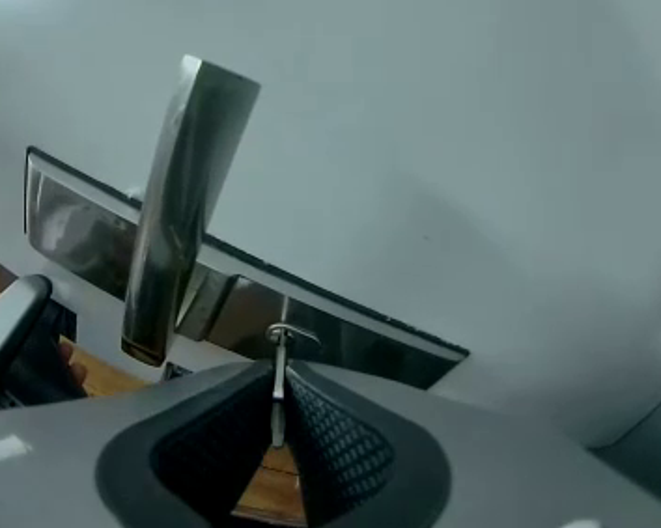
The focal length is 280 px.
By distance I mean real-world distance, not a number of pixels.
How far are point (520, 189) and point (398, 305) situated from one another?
0.301ft

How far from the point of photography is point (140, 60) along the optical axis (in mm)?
95

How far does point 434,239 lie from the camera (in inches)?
5.74

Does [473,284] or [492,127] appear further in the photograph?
[473,284]

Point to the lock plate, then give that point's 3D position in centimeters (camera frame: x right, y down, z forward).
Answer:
(366,333), at (2.2, 4.1, 16.7)

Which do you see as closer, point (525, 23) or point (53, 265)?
point (525, 23)

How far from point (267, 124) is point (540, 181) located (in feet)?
0.46

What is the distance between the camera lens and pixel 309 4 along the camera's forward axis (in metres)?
0.09

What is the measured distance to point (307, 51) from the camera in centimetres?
9.9

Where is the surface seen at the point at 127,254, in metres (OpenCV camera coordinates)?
(-0.117, -0.003, 0.139)

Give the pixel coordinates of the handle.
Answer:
(182, 213)

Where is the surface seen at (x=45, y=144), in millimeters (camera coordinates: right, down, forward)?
(-169, -67, 109)

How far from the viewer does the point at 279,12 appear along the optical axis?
0.09 m

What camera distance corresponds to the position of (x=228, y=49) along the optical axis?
9.7 centimetres

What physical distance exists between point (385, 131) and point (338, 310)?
0.10 meters

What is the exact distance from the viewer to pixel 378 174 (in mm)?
128

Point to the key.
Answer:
(282, 351)

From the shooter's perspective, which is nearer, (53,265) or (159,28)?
(159,28)

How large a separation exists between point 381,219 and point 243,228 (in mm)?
71

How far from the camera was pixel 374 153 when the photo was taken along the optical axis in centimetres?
12.2
